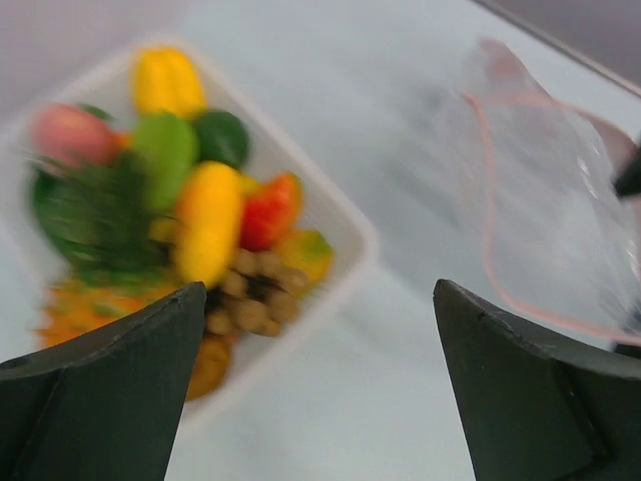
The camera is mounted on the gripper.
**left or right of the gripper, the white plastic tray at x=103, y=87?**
left

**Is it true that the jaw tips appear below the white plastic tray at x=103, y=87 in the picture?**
yes

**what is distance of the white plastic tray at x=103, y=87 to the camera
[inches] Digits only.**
16.2

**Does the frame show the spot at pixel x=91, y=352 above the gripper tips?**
no

